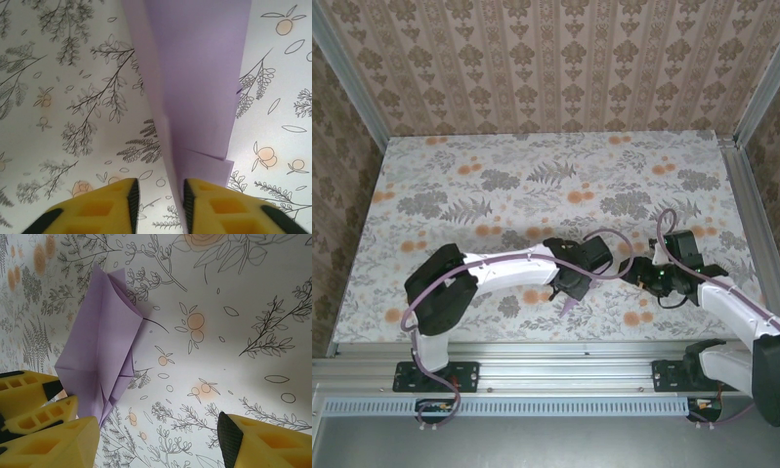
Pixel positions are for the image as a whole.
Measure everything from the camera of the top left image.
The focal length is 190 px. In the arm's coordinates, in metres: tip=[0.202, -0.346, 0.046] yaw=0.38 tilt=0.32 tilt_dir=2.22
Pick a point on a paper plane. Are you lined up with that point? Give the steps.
Paper plane: at (200, 73)
Where the gripper would land: (165, 162)
Offset right in the image ≈ 0.022 m
Offset up in the image ≈ 0.057 m
Image right, in the arm's axes = (cos(yaw), sin(yaw)) = (cos(0.38), sin(0.38)) = (0.929, 0.371)
Image up, in the arm's axes = (-sin(yaw), cos(yaw)) = (-0.371, 0.929)
Move = offset right · image right + offset up · image up = 0.022 · (0.929, 0.371) + 0.057 · (-0.371, 0.929) = (-0.001, 0.061) m
Target = tip + move = (0.202, -0.346) + (-0.001, 0.061) = (0.201, -0.285) m
Length of the move = √((-0.001)² + 0.061²) = 0.061 m
Lined up (within 0.02 m)? 0.061 ≥ 0.02, so no
